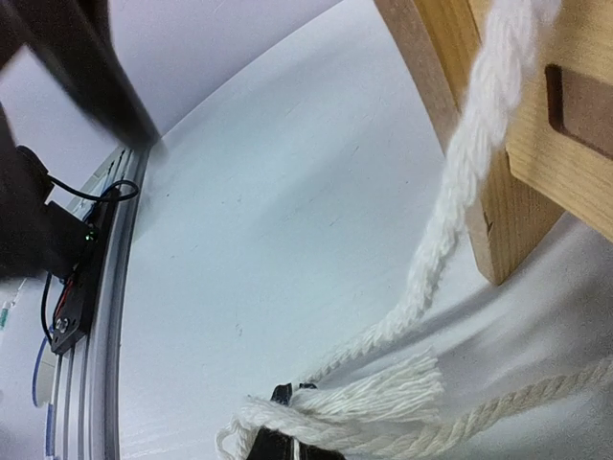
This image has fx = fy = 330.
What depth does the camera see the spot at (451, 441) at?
About 7.3 cm from the camera.
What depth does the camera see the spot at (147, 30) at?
About 32.2 cm from the camera.
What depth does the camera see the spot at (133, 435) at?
About 14.8 cm from the camera.
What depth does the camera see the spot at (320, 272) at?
About 14.2 cm from the camera.
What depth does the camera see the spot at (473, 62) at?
About 4.1 cm from the camera.
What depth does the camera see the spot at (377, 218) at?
About 14.0 cm from the camera.
